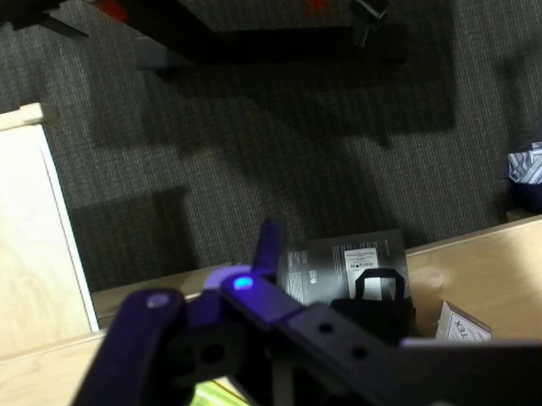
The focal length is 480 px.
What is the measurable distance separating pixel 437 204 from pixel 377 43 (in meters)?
0.456

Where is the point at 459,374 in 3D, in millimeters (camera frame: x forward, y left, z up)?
(84, -34, -31)

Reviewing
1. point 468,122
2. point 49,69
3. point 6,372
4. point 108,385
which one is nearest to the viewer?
point 108,385

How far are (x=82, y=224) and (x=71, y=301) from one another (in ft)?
2.596

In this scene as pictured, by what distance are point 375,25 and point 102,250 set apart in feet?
3.552

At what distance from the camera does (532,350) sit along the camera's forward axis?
3.59 inches

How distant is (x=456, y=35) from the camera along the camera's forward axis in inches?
47.74

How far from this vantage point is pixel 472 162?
4.082 feet

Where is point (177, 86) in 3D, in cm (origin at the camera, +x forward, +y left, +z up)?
(130.7, 24.4, 31.0)

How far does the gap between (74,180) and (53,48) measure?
34.8 cm

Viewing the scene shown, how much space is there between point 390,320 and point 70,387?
0.366 metres

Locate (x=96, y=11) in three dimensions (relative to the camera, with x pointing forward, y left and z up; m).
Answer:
(1.305, 0.448, 0.499)

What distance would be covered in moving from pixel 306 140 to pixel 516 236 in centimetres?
83.8

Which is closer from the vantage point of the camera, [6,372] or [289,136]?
[6,372]

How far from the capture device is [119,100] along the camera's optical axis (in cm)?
133.2

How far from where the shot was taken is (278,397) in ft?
0.328

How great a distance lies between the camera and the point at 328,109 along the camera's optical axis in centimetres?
126.9

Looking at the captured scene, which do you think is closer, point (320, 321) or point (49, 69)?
point (320, 321)

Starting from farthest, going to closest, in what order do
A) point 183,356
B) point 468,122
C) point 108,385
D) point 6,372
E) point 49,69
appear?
point 49,69 > point 468,122 > point 6,372 > point 183,356 > point 108,385

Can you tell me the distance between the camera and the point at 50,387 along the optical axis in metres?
0.576

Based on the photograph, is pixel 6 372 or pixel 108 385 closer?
pixel 108 385

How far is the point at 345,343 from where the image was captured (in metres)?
0.088

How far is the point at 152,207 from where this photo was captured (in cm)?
135.5
